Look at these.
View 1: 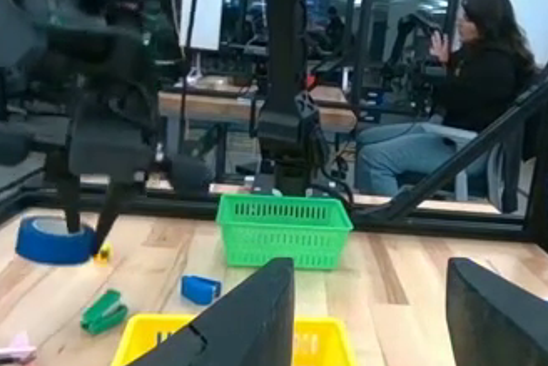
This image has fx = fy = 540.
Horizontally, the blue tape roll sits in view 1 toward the left.
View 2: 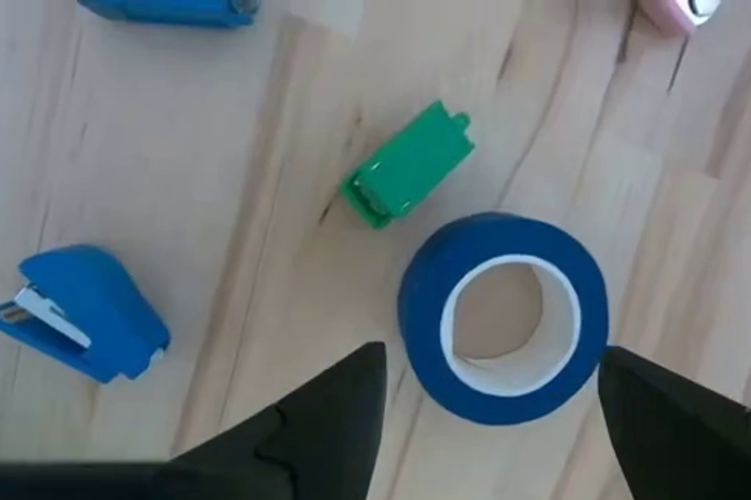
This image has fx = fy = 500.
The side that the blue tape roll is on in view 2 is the right.
